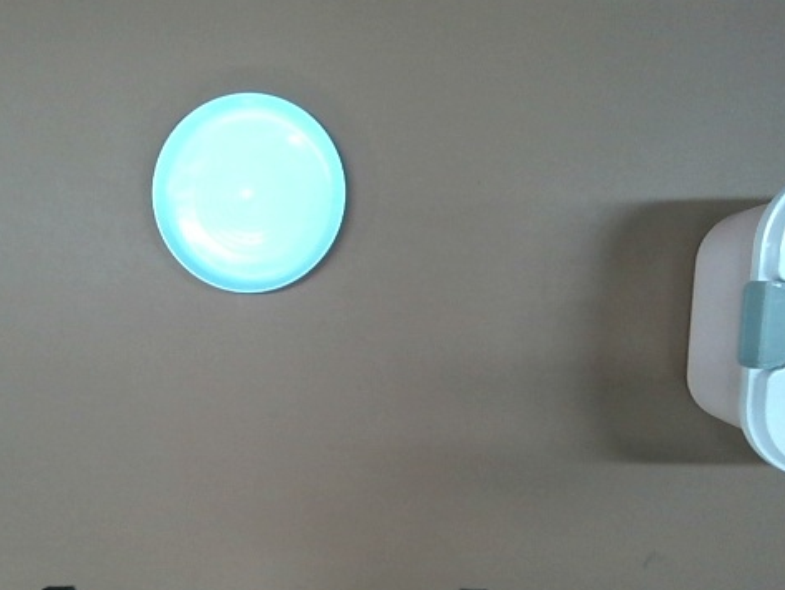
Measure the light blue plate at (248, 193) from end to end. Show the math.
Actual size ≈ 18.5 cm
Endpoints: (248, 93), (248, 291)
Apparent size = 291 - 93 = 198 px
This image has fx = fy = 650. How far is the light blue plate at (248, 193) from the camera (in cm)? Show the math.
Depth = focal length × actual size / apparent size = 650 × 18.5 / 198 = 60.7 cm
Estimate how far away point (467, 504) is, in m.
0.664
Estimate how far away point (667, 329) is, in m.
0.629
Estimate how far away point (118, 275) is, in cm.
64.6
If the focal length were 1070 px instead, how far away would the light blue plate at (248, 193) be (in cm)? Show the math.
Depth = focal length × actual size / apparent size = 1070 × 18.5 / 198 = 100.0 cm
